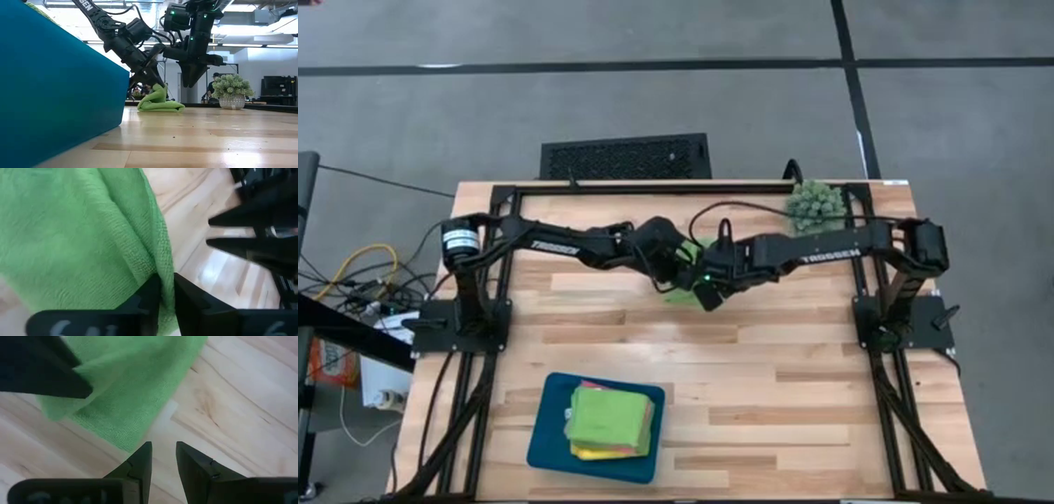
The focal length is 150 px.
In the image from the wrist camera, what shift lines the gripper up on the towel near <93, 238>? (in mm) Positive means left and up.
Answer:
[+58, +24]
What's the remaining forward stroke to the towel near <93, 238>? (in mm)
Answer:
26
